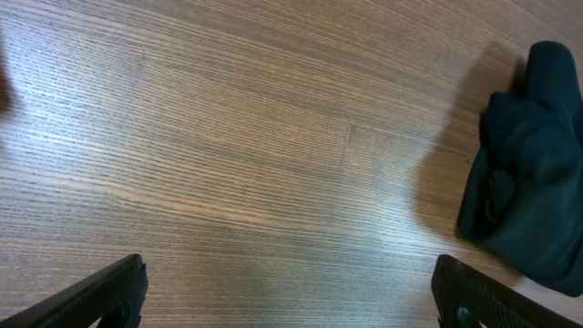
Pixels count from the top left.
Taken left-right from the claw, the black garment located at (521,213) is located 19.5 cm to the right.
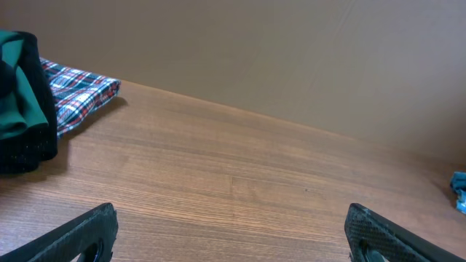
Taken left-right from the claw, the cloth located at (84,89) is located 26.0 cm to the left.
